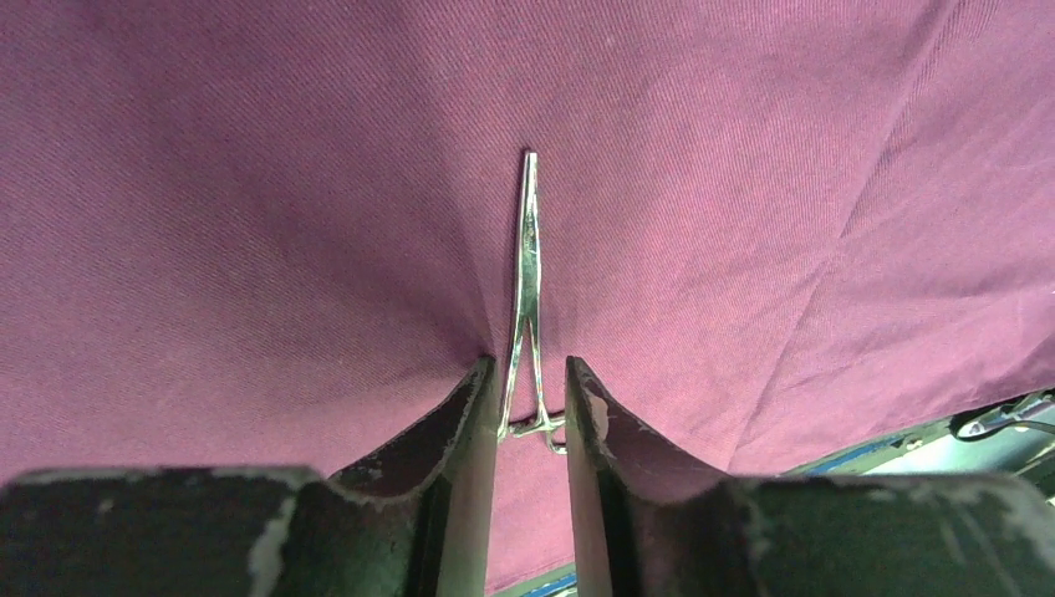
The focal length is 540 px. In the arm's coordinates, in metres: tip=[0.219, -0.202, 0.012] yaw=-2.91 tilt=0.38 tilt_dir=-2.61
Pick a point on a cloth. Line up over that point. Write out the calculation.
Cloth: pixel (261, 148)
Spot straight below the gripper: (526, 362)
Error right in the image ≈ -0.045 m
Error up in the image ≈ 0.075 m
Image right, in the arm's axes = (cos(yaw), sin(yaw)) = (cos(-2.91), sin(-2.91)) = (-0.973, -0.230)
Image up, in the arm's axes = (-sin(yaw), cos(yaw)) = (0.230, -0.973)
Move = error right * image right + error up * image up = -0.045 * (-0.973, -0.230) + 0.075 * (0.230, -0.973) = (0.061, -0.063) m
Target = tip + move = (0.219, -0.202) + (0.061, -0.063) = (0.280, -0.265) m
Distance to move = sqrt(0.061^2 + (-0.063)^2) = 0.088 m
Lined up before the move (within 0.02 m)? 0.088 >= 0.02, so no
